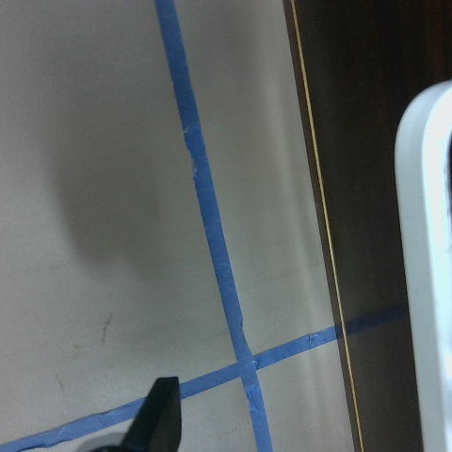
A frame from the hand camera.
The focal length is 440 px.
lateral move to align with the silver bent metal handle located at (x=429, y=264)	right by 2.9 centimeters
